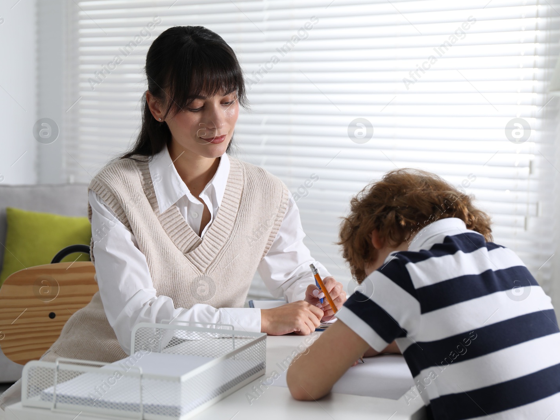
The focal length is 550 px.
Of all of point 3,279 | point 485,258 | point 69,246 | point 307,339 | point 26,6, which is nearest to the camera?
point 485,258

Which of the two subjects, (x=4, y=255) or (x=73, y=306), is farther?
(x=4, y=255)

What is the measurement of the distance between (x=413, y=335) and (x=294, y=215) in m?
0.78

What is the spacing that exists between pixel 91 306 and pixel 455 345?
3.17 ft

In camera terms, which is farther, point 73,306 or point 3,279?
point 3,279

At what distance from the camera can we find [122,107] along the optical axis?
3.06 metres

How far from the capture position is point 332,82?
253cm

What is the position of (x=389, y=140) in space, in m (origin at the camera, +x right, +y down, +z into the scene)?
(0.49, -0.31, 2.44)

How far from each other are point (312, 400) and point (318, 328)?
1.47ft

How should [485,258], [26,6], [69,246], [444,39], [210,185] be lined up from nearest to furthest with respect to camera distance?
[485,258] < [210,185] < [69,246] < [444,39] < [26,6]

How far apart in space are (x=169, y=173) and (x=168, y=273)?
26 centimetres

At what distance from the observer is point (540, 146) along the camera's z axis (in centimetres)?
214

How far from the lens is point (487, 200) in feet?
7.33

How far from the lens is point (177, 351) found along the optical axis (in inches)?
40.9

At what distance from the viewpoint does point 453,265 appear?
2.74ft

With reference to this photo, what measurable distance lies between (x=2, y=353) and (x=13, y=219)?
26.6 inches

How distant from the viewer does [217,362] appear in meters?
0.83

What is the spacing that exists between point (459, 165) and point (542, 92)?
42cm

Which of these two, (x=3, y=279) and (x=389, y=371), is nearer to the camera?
(x=389, y=371)

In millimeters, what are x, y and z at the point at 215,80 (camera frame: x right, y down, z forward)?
(-157, -314, 1337)

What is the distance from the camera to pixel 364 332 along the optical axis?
2.72 feet

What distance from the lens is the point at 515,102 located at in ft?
7.10

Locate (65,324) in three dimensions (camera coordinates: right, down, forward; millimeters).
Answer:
(-588, 312, 1510)
